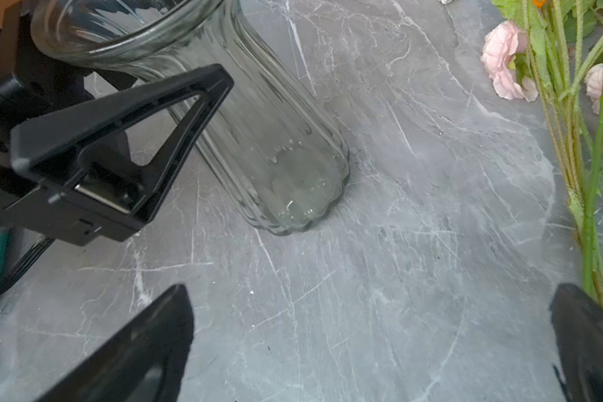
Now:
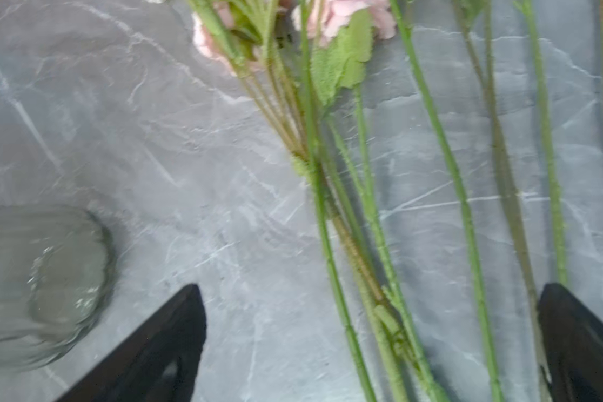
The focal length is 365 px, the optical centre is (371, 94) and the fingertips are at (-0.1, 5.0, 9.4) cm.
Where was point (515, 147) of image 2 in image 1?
out of view
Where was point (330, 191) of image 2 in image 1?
[594, 247]
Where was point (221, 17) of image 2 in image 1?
[523, 40]
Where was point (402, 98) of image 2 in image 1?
out of view
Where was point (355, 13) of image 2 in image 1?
out of view
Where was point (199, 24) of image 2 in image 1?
[503, 37]
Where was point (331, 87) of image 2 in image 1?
out of view
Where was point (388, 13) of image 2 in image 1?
out of view
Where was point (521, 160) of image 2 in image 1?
out of view
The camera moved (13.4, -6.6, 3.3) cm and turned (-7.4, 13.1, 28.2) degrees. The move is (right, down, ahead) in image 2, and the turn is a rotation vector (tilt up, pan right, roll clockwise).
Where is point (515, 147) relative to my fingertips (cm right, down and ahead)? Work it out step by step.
Match in image 1: out of view, so can't triangulate
Depth ≈ 24.1 cm
Right of the camera ≈ 9.6 cm
Down from the camera ≈ 3.3 cm
Offset = (right, down, depth) − fingertips = (9.6, 3.3, 24.1) − (-0.1, 5.0, 9.4) = (9.7, -1.7, 14.7) cm
Between the fingers? no
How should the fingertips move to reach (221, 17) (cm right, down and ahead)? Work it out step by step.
Match in image 1: (523, 40)
Lens distortion: small
With the camera's turn undone = (523, 40) rotated by (7.4, -13.1, -28.2) degrees = (386, -49)
Parallax in x = 386 − 221 = 165 px
Pixels from centre = 386 − 371 = 15 px
Depth = (focal length × move right − pixels from centre × move ahead) / parallax = (365 × 13.4 − 15 × 3.3) / 165 = (4891 − 49.5) / 165 = 4841.5 / 165 = 29.3 cm
Right of the camera ≈ -12.1 cm
Down from the camera ≈ -5.8 cm
Offset = (right, down, depth) − fingertips = (-12.1, -5.8, 29.3) − (-0.1, 5.0, 9.4) = (-12.0, -10.8, 19.9) cm
Between the fingers? no
